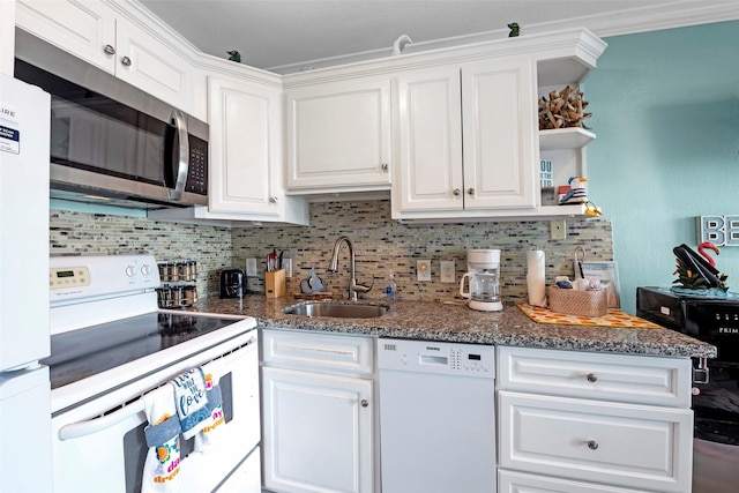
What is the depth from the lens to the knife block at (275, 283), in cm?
200.4
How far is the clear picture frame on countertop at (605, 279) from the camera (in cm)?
164.8
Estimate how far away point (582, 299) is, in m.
1.403
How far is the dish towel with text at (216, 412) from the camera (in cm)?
105.9
